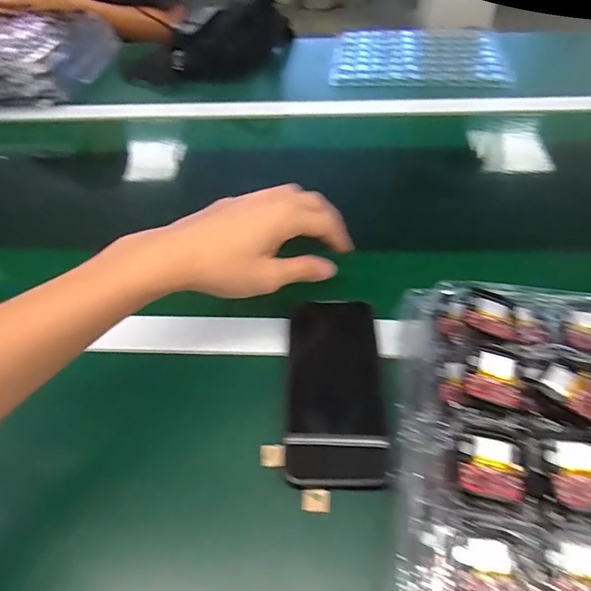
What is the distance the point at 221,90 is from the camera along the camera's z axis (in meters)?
0.837

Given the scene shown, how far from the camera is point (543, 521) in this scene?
24.0cm

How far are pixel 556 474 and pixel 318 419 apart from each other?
6.23 inches

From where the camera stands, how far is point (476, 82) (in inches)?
29.22

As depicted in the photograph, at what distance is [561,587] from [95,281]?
30.2cm

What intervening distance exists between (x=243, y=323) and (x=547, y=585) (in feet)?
0.966

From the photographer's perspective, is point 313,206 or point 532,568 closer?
point 532,568

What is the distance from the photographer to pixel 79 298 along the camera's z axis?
0.268m

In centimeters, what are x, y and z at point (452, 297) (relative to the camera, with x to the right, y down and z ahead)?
(12.1, 0.2, 34.5)

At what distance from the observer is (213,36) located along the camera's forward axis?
2.553ft

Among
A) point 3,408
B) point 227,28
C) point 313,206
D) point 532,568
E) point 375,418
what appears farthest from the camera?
point 227,28

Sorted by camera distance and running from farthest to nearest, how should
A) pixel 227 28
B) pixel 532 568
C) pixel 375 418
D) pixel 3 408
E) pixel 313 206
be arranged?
pixel 227 28, pixel 313 206, pixel 375 418, pixel 3 408, pixel 532 568

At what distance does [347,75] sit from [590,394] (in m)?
0.656

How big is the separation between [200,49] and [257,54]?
0.122 meters

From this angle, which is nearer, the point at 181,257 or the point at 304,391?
the point at 181,257

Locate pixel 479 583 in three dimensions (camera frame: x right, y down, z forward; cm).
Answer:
(9.1, 14.3, 22.2)

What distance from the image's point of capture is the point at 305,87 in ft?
2.911

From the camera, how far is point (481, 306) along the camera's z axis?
33.0cm

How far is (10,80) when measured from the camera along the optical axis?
72.1cm

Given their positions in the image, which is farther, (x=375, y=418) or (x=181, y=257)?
(x=375, y=418)

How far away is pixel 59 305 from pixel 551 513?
299mm

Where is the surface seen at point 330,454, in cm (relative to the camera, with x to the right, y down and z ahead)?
(2.6, 11.4, 32.4)

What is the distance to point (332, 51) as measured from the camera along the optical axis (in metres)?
0.872
